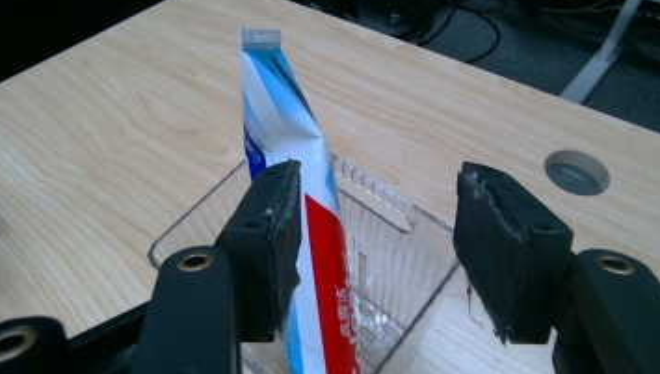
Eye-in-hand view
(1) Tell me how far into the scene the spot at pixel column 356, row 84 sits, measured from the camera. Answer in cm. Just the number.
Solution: 41.3
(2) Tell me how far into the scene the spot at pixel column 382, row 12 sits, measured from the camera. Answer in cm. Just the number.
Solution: 165.4
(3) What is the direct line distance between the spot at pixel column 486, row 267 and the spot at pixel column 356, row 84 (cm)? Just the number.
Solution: 35.0
